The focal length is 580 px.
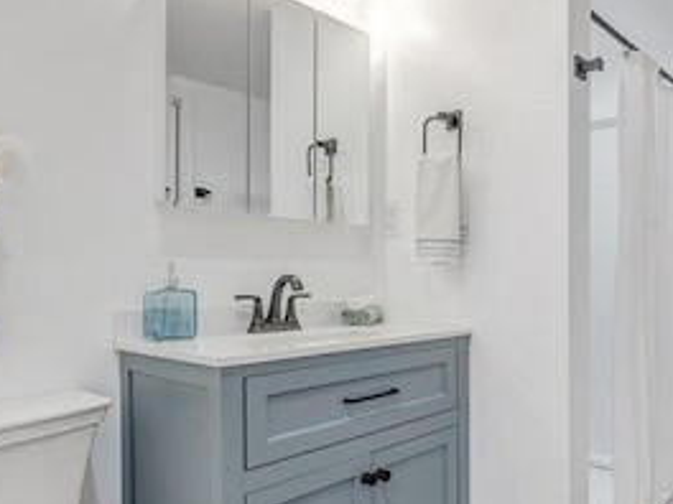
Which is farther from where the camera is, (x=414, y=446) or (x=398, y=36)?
(x=398, y=36)

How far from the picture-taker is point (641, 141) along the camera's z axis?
1975 mm

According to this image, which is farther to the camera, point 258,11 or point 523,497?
point 258,11

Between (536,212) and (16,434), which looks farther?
(536,212)

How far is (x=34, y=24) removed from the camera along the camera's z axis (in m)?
1.60

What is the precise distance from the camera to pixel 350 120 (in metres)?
2.03

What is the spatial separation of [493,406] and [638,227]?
2.87ft

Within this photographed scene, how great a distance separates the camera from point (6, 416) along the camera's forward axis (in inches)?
52.4

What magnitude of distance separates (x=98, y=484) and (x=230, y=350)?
1.66ft

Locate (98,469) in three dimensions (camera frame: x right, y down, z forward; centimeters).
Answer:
(-52, 53, 159)

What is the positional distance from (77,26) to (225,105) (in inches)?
13.9

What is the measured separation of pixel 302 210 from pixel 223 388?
79 centimetres

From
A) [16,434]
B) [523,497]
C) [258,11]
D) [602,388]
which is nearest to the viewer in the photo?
[16,434]

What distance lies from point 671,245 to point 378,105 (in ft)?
4.16

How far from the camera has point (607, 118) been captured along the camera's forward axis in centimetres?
273

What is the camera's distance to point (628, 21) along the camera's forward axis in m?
2.31

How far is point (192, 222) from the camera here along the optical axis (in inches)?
70.1

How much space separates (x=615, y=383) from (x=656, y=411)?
0.25 m

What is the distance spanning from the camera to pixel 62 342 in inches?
61.6

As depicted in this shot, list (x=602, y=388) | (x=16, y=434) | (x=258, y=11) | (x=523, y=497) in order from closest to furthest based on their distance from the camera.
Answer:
(x=16, y=434), (x=523, y=497), (x=258, y=11), (x=602, y=388)

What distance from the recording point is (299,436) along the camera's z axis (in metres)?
1.36

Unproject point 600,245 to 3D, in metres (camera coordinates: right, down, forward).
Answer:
(1.37, -0.04, 2.78)

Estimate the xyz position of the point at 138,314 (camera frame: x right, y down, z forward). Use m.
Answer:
(-0.45, 0.17, 1.68)
